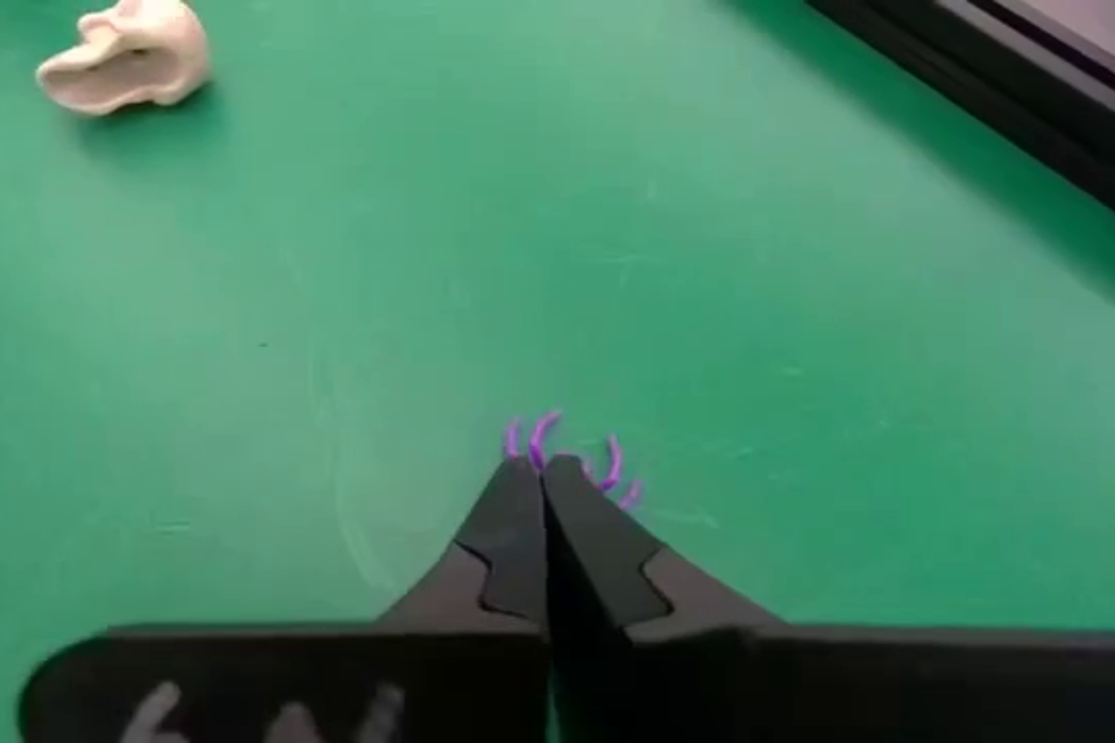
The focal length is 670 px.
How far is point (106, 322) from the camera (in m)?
0.122
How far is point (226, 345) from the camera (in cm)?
12.2
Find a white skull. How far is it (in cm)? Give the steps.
Pixel: (122, 58)
Edge pixels: (35, 71), (208, 42)
Size in pixels = √((208 − 35)² + (71 − 42)²) = 175 px
Real size ≈ 3.4 cm
Depth = focal length × real size ÷ size in pixels = 670 × 3.4 ÷ 175 = 13.0 cm
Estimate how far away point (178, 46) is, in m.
0.139
